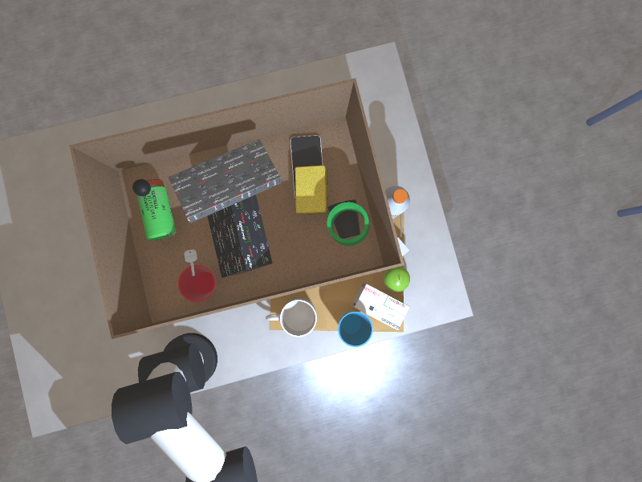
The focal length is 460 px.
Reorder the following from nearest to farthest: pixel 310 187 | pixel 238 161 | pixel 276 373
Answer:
pixel 238 161
pixel 310 187
pixel 276 373

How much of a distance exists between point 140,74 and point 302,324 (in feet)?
4.17

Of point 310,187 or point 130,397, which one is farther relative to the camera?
point 310,187

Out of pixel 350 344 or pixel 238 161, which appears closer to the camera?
pixel 238 161

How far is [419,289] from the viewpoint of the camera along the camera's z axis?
114.1cm

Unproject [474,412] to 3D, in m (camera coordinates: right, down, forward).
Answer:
(0.583, 0.649, 1.725)

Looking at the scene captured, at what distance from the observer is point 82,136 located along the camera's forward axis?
3.764 ft

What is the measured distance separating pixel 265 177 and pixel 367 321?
39.8 centimetres

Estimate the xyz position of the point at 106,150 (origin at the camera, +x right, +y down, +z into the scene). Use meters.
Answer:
(-0.464, -0.195, 0.985)

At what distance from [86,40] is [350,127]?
4.256 feet

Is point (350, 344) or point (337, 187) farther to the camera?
point (337, 187)

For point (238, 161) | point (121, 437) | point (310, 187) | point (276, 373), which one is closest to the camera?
point (121, 437)

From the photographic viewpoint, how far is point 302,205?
3.601 feet

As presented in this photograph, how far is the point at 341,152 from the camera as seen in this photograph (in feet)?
3.79

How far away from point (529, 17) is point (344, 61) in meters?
1.11

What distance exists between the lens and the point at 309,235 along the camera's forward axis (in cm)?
113.8

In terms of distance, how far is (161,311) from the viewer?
1.12m

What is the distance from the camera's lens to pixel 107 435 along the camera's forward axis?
5.537 feet

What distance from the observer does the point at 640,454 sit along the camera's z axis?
1.73 m

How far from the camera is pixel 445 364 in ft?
5.69

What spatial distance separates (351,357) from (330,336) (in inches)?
25.29

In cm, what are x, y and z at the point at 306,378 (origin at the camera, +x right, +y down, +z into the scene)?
(-5.6, 52.0, 171.9)

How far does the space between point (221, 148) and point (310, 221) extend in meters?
0.29
